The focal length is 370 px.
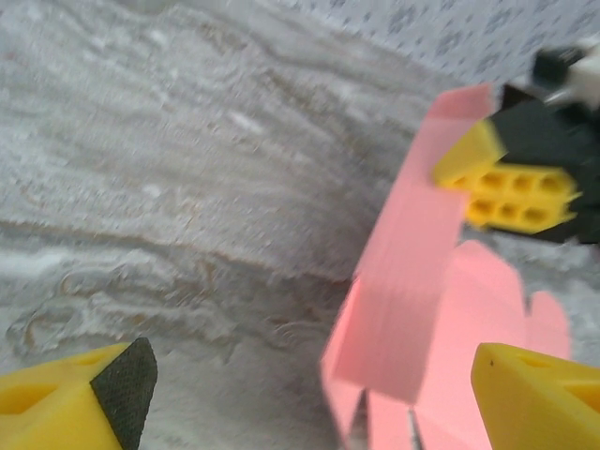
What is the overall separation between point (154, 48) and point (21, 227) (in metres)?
0.198

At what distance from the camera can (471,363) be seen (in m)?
0.284

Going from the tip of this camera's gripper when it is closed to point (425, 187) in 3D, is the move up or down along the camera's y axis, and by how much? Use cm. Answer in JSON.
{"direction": "up", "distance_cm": 5.6}

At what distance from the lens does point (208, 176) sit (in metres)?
0.264

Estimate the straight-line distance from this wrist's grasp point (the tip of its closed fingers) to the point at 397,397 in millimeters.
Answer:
69

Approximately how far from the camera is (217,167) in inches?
10.74

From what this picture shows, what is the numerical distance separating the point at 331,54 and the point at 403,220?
358mm

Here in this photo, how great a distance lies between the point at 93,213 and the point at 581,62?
11.45 inches

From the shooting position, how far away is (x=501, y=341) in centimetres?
31.5

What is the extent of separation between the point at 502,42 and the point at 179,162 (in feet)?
2.227

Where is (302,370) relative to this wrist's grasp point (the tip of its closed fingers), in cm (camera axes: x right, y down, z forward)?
(-0.3, 5.1, 12.5)

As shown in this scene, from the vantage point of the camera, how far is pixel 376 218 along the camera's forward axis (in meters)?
0.331

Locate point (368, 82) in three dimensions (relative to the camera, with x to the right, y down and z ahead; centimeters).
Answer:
(8.4, -18.6, 47.9)

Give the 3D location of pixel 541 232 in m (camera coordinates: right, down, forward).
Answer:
(0.121, 0.004, 0.186)

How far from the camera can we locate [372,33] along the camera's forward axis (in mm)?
589

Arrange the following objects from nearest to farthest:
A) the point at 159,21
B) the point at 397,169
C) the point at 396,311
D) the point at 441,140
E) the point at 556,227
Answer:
1. the point at 396,311
2. the point at 556,227
3. the point at 441,140
4. the point at 159,21
5. the point at 397,169

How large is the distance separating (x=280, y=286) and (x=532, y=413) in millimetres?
184

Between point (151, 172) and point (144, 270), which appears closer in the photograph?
point (144, 270)

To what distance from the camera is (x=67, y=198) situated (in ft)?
0.676

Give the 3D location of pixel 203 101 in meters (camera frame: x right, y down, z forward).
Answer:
(-0.084, -0.103, 0.306)

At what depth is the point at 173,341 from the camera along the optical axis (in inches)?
7.57

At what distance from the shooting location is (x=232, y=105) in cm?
32.1

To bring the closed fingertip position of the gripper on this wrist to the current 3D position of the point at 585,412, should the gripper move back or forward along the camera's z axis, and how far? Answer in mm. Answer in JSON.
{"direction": "back", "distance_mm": 34}

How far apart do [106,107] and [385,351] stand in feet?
0.790

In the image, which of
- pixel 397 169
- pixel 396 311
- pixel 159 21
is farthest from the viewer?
pixel 397 169

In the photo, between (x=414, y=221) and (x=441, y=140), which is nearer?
(x=414, y=221)
